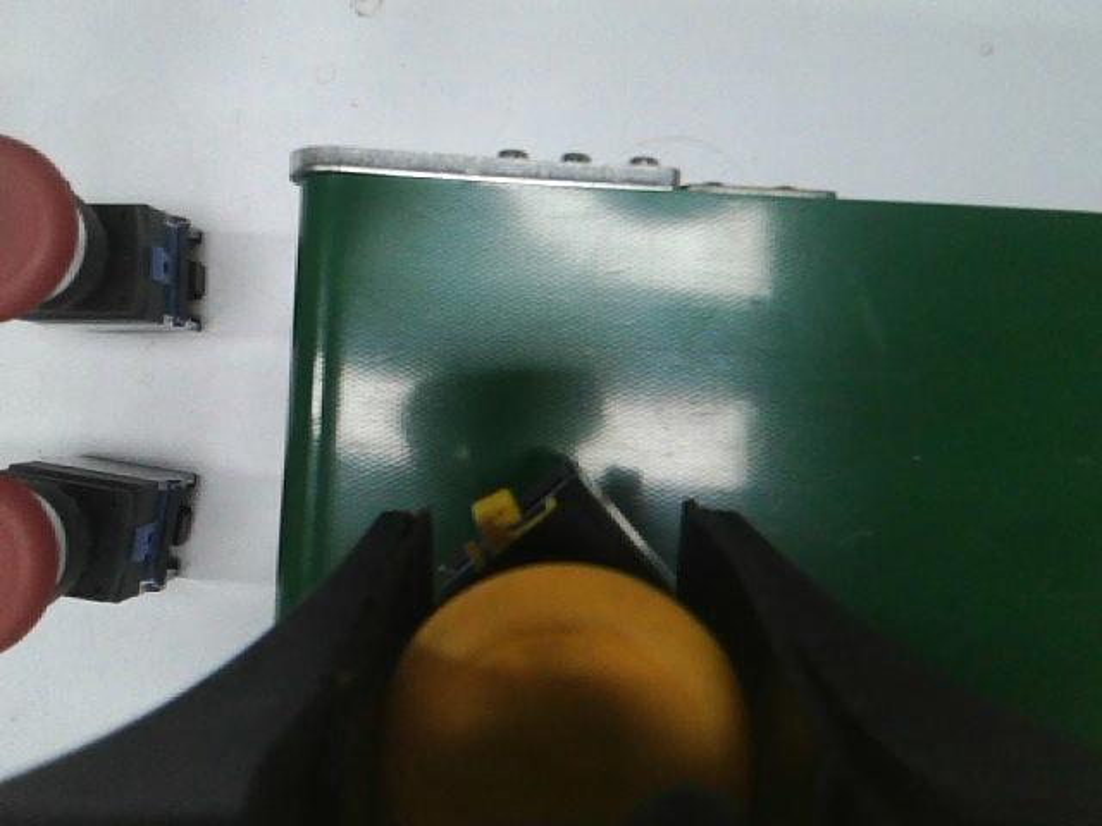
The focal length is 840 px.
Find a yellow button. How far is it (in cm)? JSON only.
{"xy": [569, 687], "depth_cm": 9.2}
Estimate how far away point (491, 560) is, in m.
0.135
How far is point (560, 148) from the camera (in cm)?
24.5
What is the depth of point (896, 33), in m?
0.250
